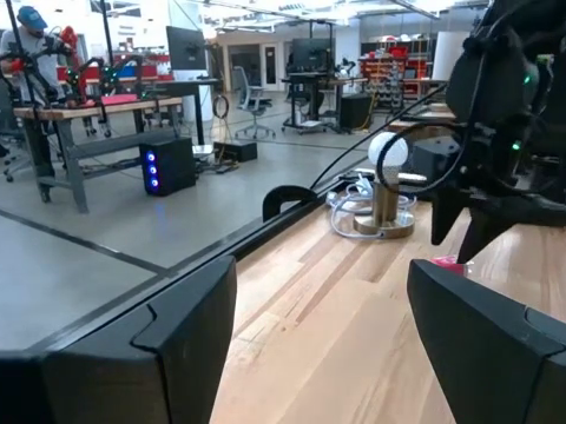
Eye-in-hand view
The spot at pixel (293, 220) lies at roughly 65.2 cm from the camera.
The camera sees the spot at pixel (285, 95) at a depth of 509.7 cm.
The distance of the spot at pixel (288, 119) from the spot at pixel (310, 205) is about 437.1 cm.
The Euclidean distance from the spot at pixel (285, 95) to the spot at pixel (339, 275) measures 489.0 cm.
The picture puts the spot at pixel (225, 333) at a depth of 9.3 cm.
The depth of the spot at pixel (288, 119) is 490.9 cm.
The camera sees the spot at pixel (310, 205) at a depth of 69.8 cm.
The direct distance between the spot at pixel (225, 333) and the spot at pixel (251, 151) works out to 427.2 cm.
